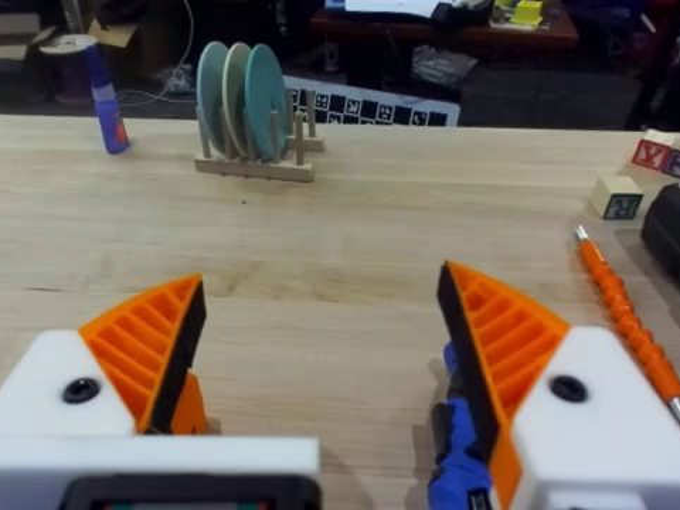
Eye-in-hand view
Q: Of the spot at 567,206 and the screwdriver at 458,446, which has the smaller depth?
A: The screwdriver at 458,446
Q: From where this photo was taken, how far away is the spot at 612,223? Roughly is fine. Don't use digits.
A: Fifty centimetres
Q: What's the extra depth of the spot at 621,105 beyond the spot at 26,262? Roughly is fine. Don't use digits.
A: Two hundred twenty-four centimetres
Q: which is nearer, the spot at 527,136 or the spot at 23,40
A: The spot at 527,136
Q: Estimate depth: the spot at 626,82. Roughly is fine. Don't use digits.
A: Two hundred ninety-one centimetres
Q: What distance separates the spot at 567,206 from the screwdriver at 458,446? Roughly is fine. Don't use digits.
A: Thirty-three centimetres
